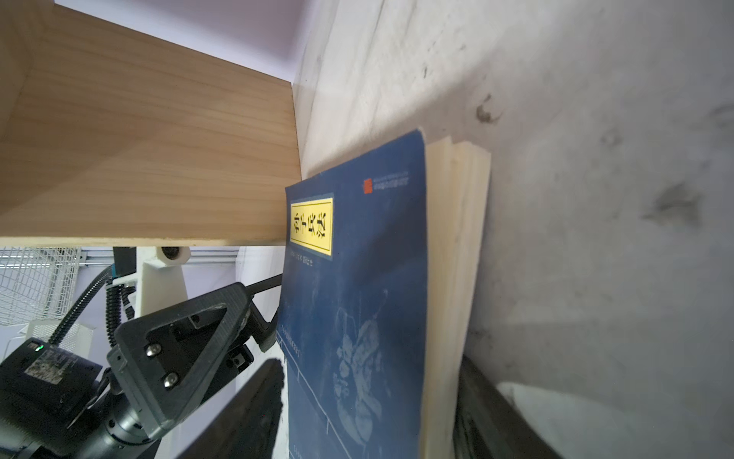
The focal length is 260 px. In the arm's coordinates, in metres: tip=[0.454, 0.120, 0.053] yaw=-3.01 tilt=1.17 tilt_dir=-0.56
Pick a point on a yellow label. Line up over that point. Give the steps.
Yellow label: at (310, 225)
Where the gripper would land: (380, 365)
Error right in the image ≈ -0.078 m
Error up in the image ≈ 0.062 m
Image right, in the arm's axes = (cos(yaw), sin(yaw)) = (cos(-3.01), sin(-3.01)) = (-0.991, -0.131)
Image up, in the arm's axes = (-sin(yaw), cos(yaw)) = (0.131, -0.991)
Move = error right × image right + error up × image up = -0.078 × (-0.991, -0.131) + 0.062 × (0.131, -0.991) = (0.085, -0.051) m
Goal = tip + move = (0.454, 0.120) + (0.085, -0.051) = (0.539, 0.069) m
Distance to move = √(0.085² + (-0.051)²) = 0.099 m
Lined up already (within 0.02 m)? 0.099 ≥ 0.02, so no
